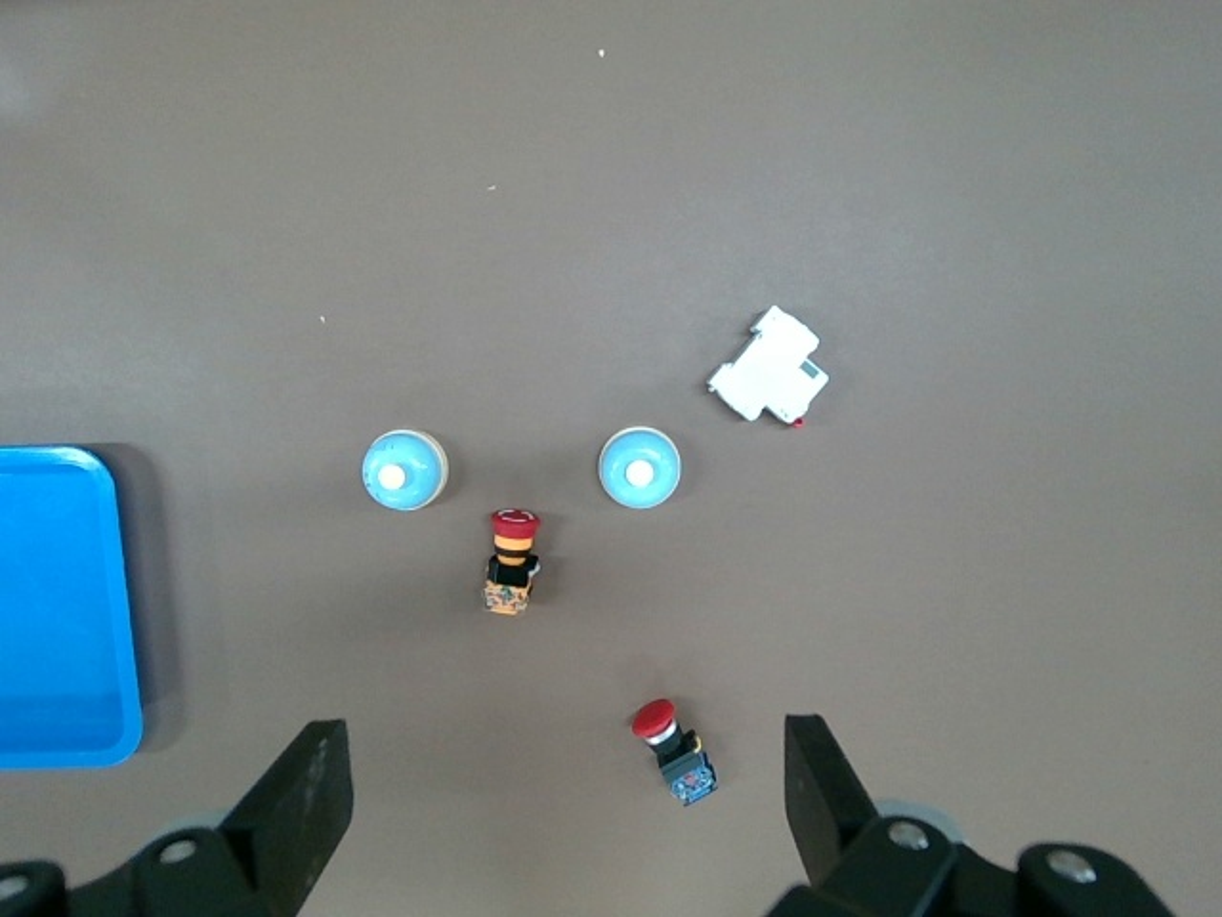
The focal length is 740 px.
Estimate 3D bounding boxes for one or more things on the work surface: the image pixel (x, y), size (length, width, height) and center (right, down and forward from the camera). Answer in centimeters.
- blue round lid: [640, 467]; [5.8, 5.7, 4.0]; [2.4, 0.5, 56.2] cm
- blue round lid: [405, 469]; [6.0, 5.6, 4.2]; [-15.5, 0.7, 56.9] cm
- toy figure: [508, 575]; [8.1, 3.7, 3.0]; [-7.5, 8.0, 58.0] cm
- toy figure: [684, 767]; [8.2, 3.8, 3.0]; [5.2, 23.3, 59.2] cm

